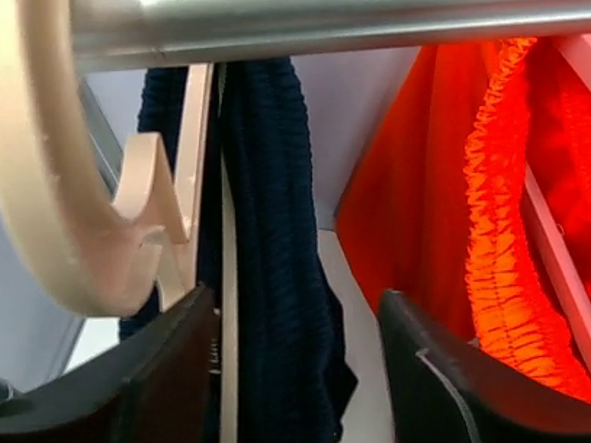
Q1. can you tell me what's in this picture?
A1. a dark navy garment and a bright orange-red one are hanging on plastic hangers below a metal rod, with a gripper's two dark fingers reaching in from the bottom.

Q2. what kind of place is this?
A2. it looks like a clothes rack or wardrobe with pale walls behind it.

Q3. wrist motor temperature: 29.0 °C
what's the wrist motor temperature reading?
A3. it's reading 29.0 °c.

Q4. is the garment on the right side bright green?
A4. no, it's bright orange-red, not green.

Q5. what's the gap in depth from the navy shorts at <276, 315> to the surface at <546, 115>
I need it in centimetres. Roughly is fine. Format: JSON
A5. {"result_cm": 8}

